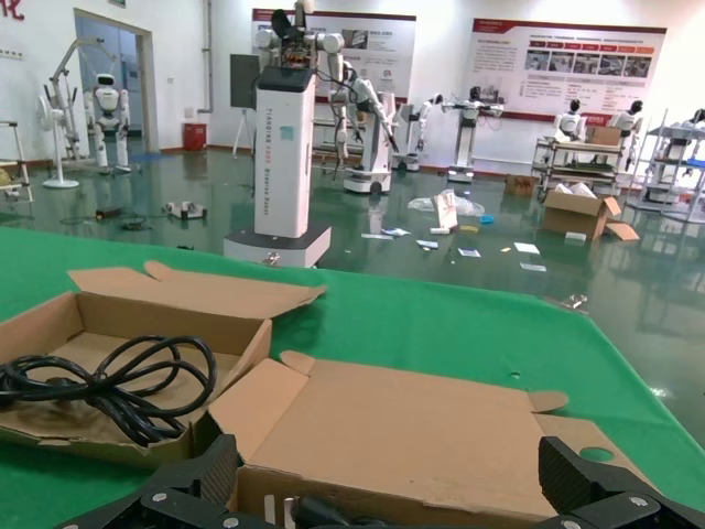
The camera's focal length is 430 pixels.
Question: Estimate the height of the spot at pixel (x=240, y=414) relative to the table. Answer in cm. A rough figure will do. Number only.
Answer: 6

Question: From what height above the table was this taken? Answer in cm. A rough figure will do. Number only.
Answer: 29

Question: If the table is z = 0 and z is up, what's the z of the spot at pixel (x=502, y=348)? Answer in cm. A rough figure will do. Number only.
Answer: 0

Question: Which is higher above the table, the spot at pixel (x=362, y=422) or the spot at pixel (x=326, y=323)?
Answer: spot at pixel (x=362, y=422)

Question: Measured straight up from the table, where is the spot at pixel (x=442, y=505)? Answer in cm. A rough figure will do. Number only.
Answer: 5

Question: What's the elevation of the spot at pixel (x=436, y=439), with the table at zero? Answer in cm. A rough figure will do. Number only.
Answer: 3

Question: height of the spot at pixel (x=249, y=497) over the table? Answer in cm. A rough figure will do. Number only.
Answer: 4

